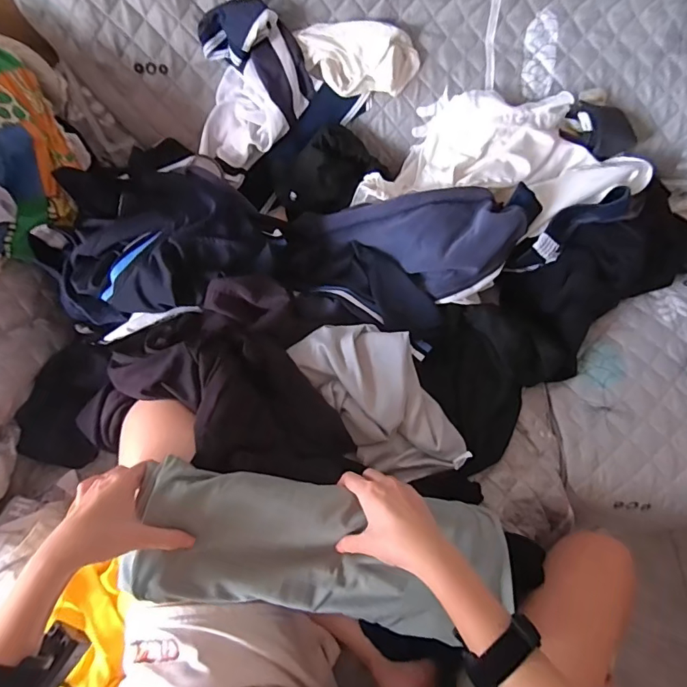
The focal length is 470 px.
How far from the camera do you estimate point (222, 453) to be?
1.550 ft

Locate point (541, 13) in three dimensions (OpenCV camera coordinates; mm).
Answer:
(310, -517, 730)

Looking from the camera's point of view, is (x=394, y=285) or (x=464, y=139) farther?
(x=464, y=139)

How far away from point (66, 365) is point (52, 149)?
0.298 m

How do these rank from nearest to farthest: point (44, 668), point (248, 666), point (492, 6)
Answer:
point (44, 668), point (248, 666), point (492, 6)

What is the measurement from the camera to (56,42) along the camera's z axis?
0.721 metres

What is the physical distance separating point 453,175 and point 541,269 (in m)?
0.197

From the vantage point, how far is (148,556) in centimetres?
41.8

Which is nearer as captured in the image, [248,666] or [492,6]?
[248,666]

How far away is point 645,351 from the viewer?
707 mm

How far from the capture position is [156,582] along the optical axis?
0.421 metres

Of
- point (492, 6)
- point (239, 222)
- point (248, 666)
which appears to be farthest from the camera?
point (492, 6)

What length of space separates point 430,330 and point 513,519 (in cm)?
26.8

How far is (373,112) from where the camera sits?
30.10 inches

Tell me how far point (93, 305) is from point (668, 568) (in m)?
1.150

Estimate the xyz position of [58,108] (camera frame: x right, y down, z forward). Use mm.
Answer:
(-443, -366, 725)

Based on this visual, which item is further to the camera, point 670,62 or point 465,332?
point 670,62

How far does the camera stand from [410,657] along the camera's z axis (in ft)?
1.598

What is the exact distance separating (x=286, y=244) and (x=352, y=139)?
226 mm

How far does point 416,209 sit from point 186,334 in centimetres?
35.5

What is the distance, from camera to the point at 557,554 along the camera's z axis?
565mm

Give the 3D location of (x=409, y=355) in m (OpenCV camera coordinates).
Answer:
(0.085, 0.015, 0.602)

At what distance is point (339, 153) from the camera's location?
735 mm
